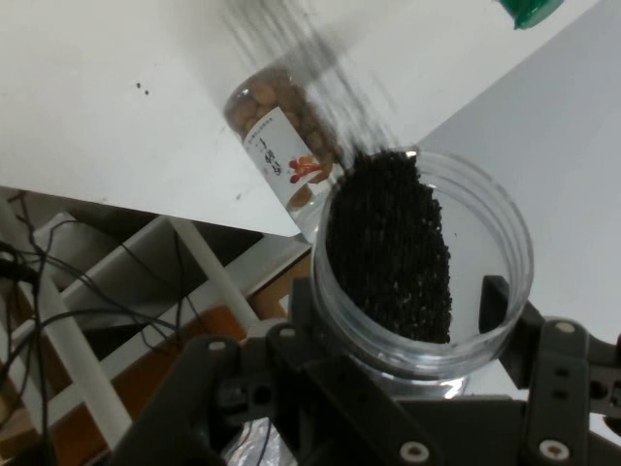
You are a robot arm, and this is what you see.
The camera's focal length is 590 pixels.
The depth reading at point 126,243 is 130.5 cm.
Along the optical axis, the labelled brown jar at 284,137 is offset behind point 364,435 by 31.2 cm.
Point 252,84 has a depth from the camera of 42.1 cm.
